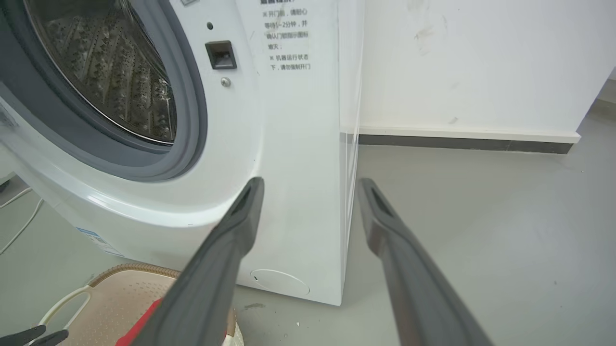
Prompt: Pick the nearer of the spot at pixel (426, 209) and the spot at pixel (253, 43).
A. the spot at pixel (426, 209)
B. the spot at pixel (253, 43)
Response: B. the spot at pixel (253, 43)

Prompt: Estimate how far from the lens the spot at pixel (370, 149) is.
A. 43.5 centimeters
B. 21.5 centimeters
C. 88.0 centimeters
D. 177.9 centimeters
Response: C. 88.0 centimeters

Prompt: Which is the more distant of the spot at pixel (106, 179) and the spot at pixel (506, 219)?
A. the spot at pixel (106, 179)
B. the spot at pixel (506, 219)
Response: B. the spot at pixel (506, 219)

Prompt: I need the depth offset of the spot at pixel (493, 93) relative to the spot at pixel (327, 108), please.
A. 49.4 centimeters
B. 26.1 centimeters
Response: A. 49.4 centimeters

